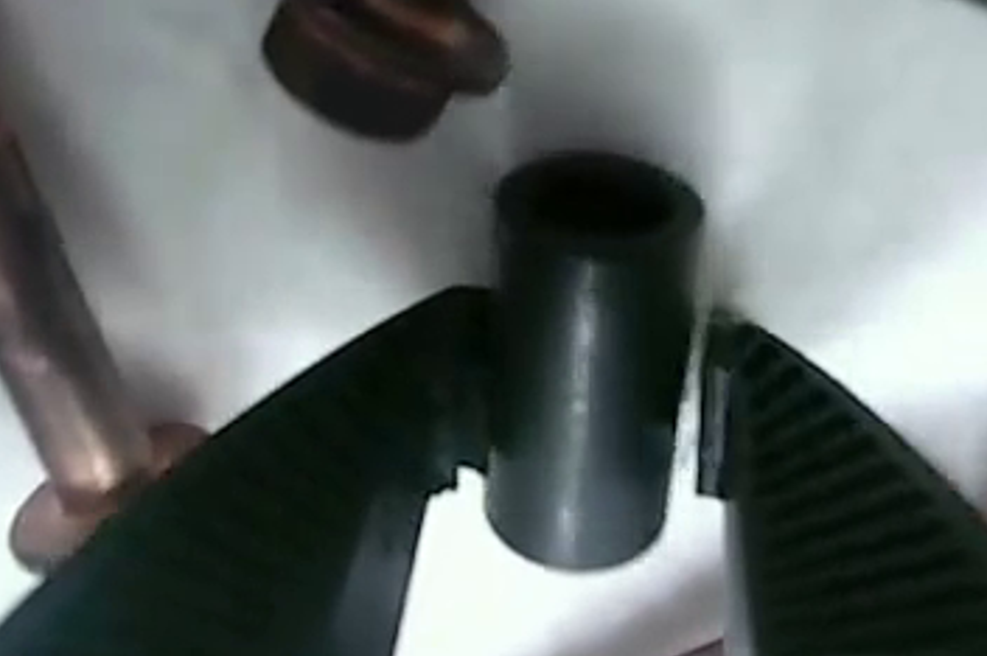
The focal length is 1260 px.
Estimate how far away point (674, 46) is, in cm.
12.4
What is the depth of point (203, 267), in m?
0.137
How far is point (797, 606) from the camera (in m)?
0.090
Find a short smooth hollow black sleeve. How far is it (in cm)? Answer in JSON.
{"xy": [595, 323], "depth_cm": 11.5}
